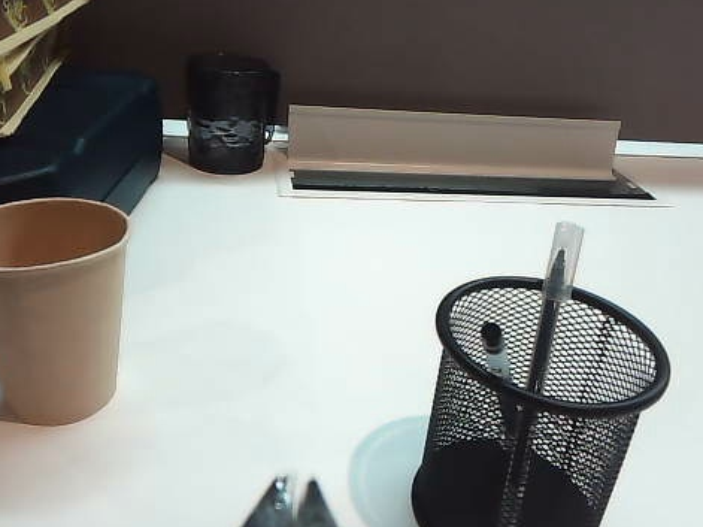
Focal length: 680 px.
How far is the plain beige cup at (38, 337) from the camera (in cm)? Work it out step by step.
Physical size ≈ 10.9 cm
Edge pixels: (38, 199), (38, 423)
Size in the image = 423 - 199 = 224 px
Depth = focal length · physical size / size in the image = 680 · 10.9 / 224 = 33.1 cm
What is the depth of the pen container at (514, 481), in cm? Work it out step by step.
Physical size ≈ 7.5 cm
Edge pixels: (436, 393), (618, 472)
Size in the image = √((618 - 436)² + (472 - 393)²) = 198 px
Depth = focal length · physical size / size in the image = 680 · 7.5 / 198 = 25.8 cm
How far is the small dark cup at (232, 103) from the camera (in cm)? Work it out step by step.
Physical size ≈ 11.1 cm
Edge pixels: (232, 55), (232, 173)
Size in the image = 173 - 55 = 118 px
Depth = focal length · physical size / size in the image = 680 · 11.1 / 118 = 64.0 cm
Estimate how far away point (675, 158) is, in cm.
84.5
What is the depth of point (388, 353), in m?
0.41
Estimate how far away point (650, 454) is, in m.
0.36
